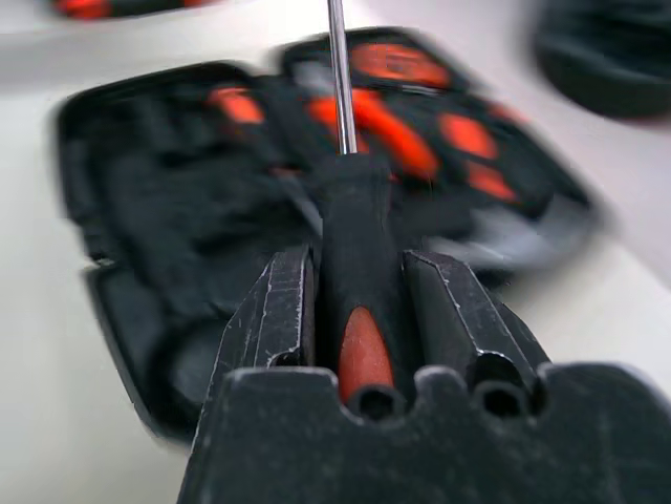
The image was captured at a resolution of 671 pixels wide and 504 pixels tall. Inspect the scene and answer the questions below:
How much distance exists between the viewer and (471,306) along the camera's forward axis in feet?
0.227

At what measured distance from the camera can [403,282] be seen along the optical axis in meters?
0.095

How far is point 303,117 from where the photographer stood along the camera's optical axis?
0.289 m

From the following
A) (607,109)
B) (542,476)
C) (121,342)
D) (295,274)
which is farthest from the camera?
(607,109)

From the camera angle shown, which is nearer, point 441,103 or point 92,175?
point 92,175

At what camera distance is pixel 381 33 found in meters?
0.364

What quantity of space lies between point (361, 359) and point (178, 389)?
0.142m

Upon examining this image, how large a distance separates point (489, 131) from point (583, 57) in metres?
0.130

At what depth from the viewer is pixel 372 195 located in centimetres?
11.8

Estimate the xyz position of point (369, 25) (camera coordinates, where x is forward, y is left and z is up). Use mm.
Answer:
(418, -39, 225)

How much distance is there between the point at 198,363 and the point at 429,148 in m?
0.199

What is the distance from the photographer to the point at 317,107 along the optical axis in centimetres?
29.7

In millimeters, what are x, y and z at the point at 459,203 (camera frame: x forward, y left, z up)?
(258, -80, 29)

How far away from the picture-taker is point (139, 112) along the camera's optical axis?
0.288m

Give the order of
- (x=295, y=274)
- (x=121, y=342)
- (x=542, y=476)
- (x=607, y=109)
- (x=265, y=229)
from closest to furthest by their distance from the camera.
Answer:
(x=542, y=476) < (x=295, y=274) < (x=121, y=342) < (x=265, y=229) < (x=607, y=109)

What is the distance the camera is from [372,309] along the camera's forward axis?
0.272 feet

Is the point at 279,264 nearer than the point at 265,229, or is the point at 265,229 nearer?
the point at 279,264

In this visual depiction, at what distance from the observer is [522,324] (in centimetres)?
6.8

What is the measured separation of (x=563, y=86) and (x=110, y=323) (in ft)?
1.294

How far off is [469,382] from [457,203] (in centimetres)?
21.1

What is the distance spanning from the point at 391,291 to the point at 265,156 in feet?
0.652

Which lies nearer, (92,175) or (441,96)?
(92,175)

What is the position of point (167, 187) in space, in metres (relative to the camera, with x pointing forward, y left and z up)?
(0.257, 0.101, 0.038)
